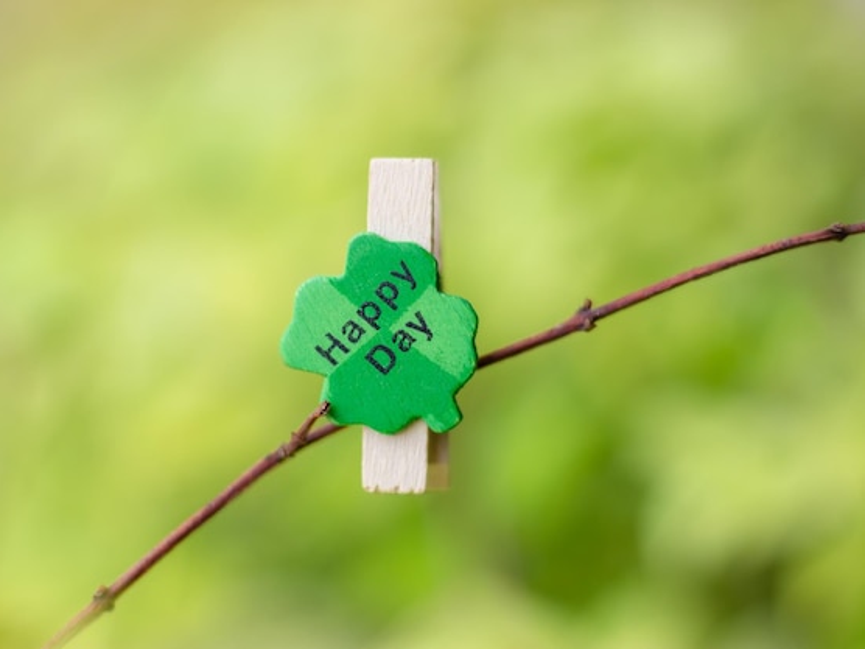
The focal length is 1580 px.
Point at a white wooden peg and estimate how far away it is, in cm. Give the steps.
Pixel: (414, 224)
Opposite edges: (405, 159), (405, 492)
Span in pixels = 492 - 159 = 333 px
Real span ≈ 3.5 cm
Distance from the camera = focal length * real span / span in pixels = 1580 * 3.5 / 333 = 16.6 cm
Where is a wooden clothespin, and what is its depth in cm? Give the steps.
Pixel: (389, 336)
Opposite edges: (386, 162), (395, 492)
Span in pixels = sqrt((395 - 386)^2 + (492 - 162)^2) = 330 px
Real span ≈ 3.5 cm
Distance from the camera = focal length * real span / span in pixels = 1580 * 3.5 / 330 = 16.8 cm
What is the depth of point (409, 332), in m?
0.165
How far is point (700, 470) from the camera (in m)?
0.218
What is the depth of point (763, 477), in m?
0.215
